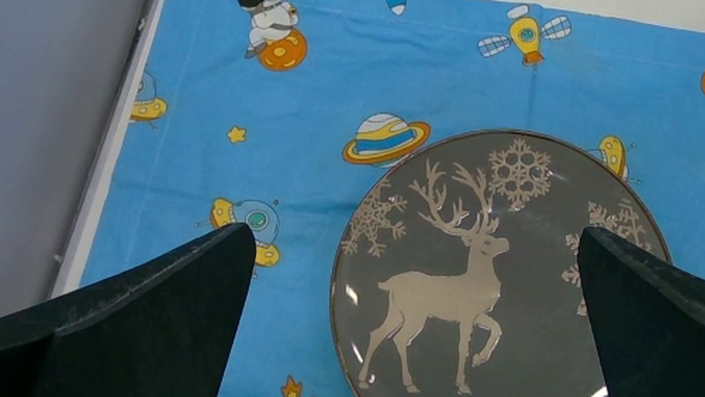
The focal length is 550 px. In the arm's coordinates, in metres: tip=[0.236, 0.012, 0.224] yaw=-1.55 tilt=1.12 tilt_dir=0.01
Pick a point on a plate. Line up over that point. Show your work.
Plate: pixel (484, 307)
Where the gripper would land: (424, 277)
Error right in the picture ≈ 0.038 m
Error up in the picture ≈ -0.019 m
Picture right, in the arm's axes = (cos(yaw), sin(yaw)) = (cos(-1.55), sin(-1.55)) = (0.021, -1.000)
Picture up, in the arm's axes = (-sin(yaw), cos(yaw)) = (1.000, 0.021)
Move = error right × picture right + error up × picture up = 0.038 × (0.021, -1.000) + (-0.019) × (1.000, 0.021) = (-0.018, -0.038) m
New position = tip + move = (0.236, 0.012) + (-0.018, -0.038) = (0.218, -0.026) m
Length of the move = √((-0.018)² + (-0.038)²) = 0.042 m
Lined up before moving (within 0.02 m)? 0.042 ≥ 0.02, so no
